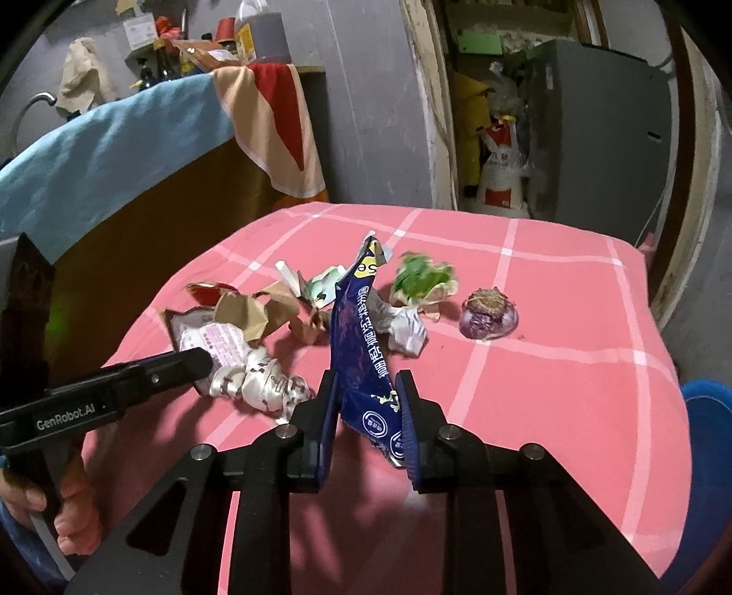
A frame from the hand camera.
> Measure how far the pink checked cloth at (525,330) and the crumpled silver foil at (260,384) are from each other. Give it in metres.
0.159 m
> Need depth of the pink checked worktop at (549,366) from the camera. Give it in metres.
0.131 m
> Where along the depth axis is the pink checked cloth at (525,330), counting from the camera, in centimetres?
15.7 cm
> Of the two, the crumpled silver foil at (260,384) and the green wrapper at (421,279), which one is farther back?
The green wrapper
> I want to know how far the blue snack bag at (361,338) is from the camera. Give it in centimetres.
11.8 cm
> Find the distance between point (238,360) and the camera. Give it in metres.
0.145 m
